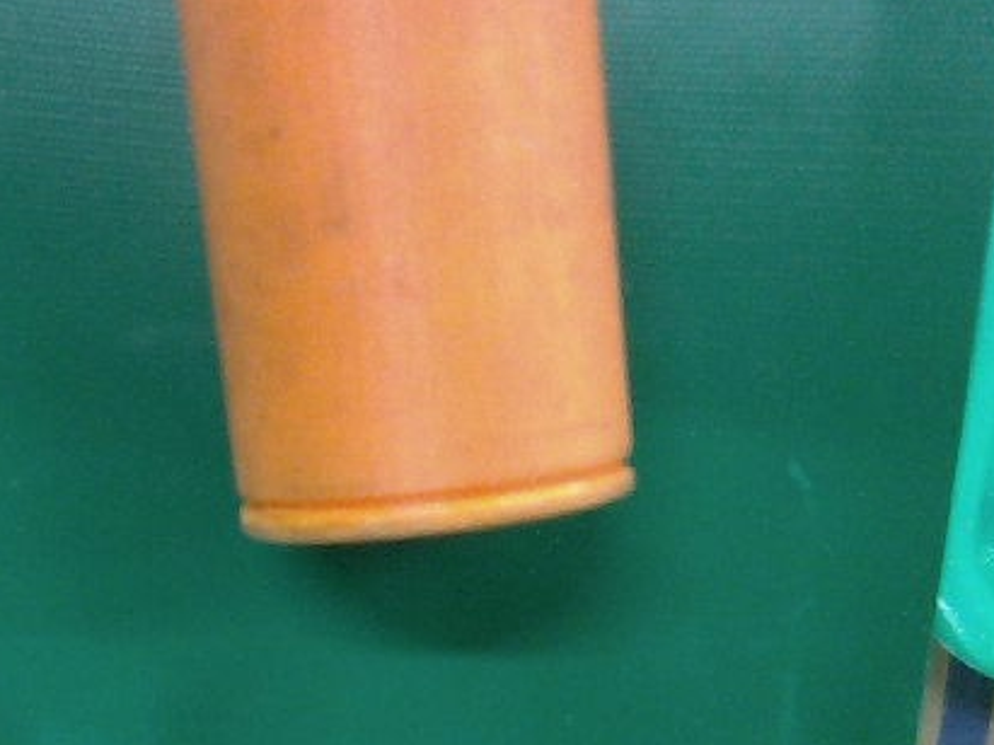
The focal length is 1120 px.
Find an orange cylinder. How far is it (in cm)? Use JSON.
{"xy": [405, 165], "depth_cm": 11.4}
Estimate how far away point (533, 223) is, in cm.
11.8
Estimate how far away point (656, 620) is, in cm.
15.1
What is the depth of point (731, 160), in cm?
14.2
